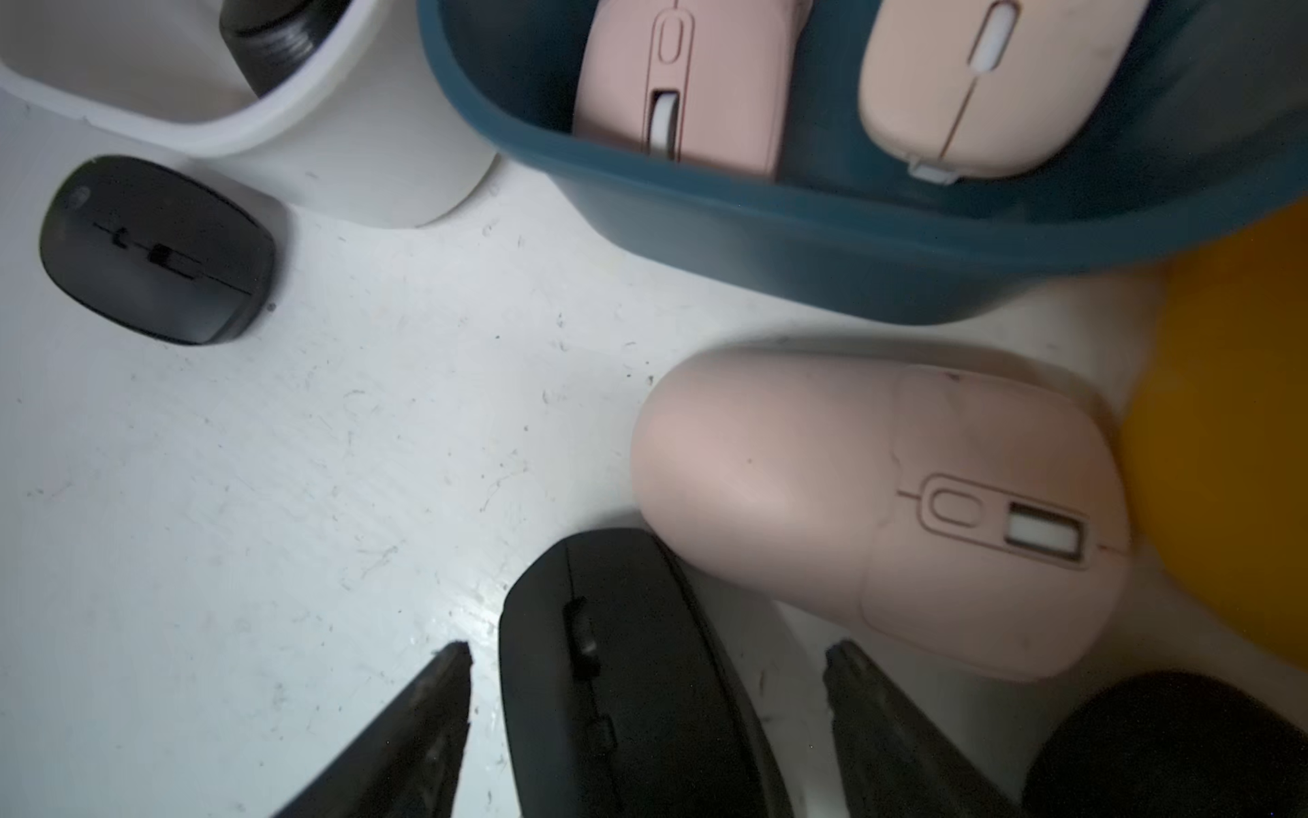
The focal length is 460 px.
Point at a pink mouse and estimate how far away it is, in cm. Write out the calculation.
Location: (910, 498)
Endpoints: (839, 621), (929, 367)
Span in the image = √((929 − 839)² + (621 − 367)²) = 269 px
Physical span ≈ 5.3 cm
Distance = focal length × physical span ÷ span in the image = 460 × 5.3 ÷ 269 = 9.1 cm
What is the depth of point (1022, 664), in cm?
9.1
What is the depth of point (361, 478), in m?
0.16
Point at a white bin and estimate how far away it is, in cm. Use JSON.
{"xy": [356, 143], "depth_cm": 11.8}
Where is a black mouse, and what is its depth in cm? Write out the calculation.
Location: (157, 253)
Endpoints: (125, 326), (190, 179)
Span in the image = √((190 − 125)² + (326 − 179)²) = 161 px
Physical span ≈ 5.6 cm
Distance = focal length × physical span ÷ span in the image = 460 × 5.6 ÷ 161 = 16.0 cm
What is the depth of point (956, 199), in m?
0.12
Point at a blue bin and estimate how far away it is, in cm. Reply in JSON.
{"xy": [1187, 157], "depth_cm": 8.0}
